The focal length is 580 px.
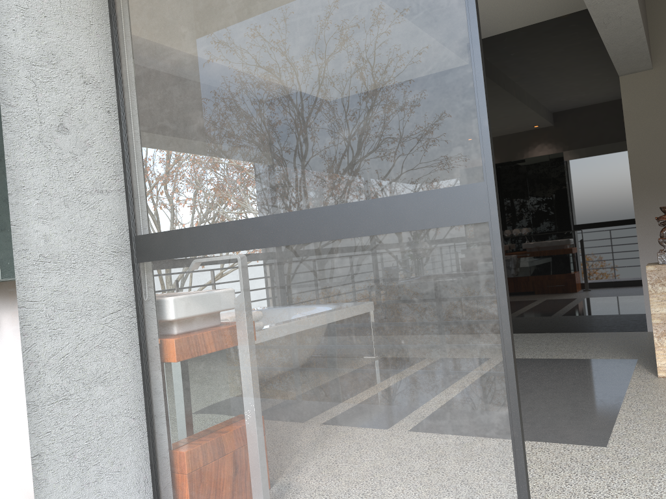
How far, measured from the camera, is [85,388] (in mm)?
1791

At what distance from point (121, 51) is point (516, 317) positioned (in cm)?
428

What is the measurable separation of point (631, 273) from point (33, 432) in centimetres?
504

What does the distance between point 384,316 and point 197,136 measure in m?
2.84

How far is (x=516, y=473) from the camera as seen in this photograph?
1.32 m

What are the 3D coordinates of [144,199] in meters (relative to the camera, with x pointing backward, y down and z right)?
(-3.37, -0.26, -1.10)

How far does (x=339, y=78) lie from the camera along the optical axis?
362 cm

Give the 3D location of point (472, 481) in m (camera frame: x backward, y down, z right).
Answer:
(-3.05, 1.25, 0.74)

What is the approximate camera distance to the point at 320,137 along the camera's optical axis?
309 cm

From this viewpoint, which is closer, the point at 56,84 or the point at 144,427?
the point at 56,84

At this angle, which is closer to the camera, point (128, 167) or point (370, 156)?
point (128, 167)

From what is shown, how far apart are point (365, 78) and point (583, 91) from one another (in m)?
2.79

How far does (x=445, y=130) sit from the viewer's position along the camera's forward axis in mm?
3323

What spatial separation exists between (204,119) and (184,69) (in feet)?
2.28

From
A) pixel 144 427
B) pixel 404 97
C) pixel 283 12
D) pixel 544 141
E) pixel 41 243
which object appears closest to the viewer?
pixel 41 243

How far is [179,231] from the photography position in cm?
186

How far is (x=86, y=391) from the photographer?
1.79 m

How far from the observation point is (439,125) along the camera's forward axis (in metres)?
3.37

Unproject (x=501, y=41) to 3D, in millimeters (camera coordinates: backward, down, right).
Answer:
(-5755, -2016, 1678)

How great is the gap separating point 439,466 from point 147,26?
11.7ft

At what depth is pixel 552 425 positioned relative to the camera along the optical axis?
288 centimetres

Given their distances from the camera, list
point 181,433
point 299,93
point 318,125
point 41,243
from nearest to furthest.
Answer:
point 41,243 → point 181,433 → point 318,125 → point 299,93

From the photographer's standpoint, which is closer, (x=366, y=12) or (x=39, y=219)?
(x=39, y=219)
